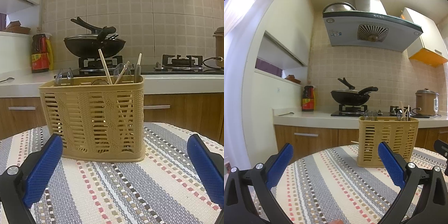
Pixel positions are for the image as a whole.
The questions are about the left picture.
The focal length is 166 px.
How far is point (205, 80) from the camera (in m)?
0.493
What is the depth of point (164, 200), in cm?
18.7
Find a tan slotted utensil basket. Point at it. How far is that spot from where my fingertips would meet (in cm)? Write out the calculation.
Where the fingertips would meet: at (127, 138), depth ≈ 12.9 cm
Tan slotted utensil basket: at (95, 117), depth ≈ 26.1 cm
Ahead = object depth - fingertip depth = 26.1 - 12.9 = 13.2 cm
Right of the fingertips ≈ -5.1 cm
Down from the fingertips ≈ 0.3 cm
Total distance = √(ahead² + right² + down²) = √(13.2² + (-5.1)² + 0.3²) = 14.2 cm
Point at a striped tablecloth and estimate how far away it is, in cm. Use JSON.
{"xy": [127, 200], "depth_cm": 19.4}
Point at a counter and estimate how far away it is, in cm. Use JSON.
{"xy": [181, 82], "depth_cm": 49.8}
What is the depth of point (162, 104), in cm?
52.8
